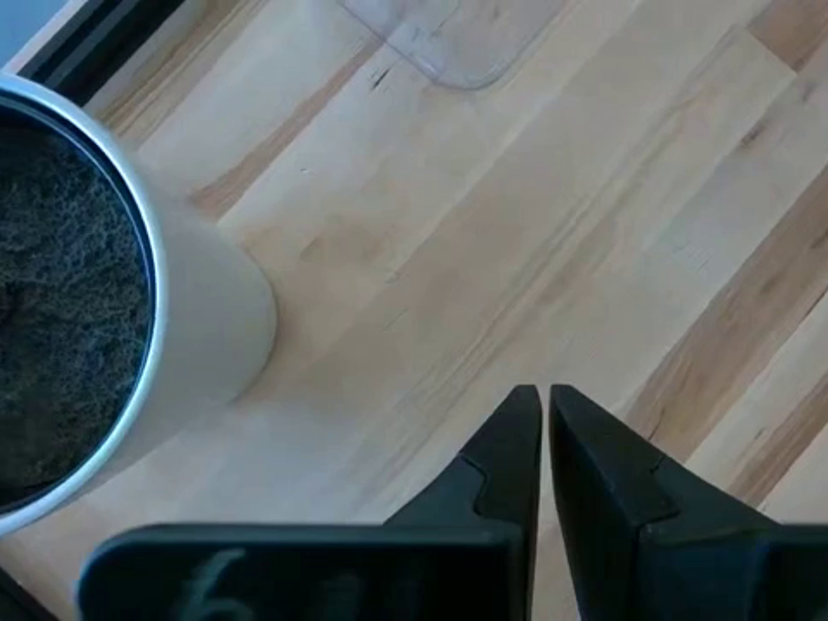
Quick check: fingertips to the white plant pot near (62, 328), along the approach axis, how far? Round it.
About 6 cm.

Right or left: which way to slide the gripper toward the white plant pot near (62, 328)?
Left.

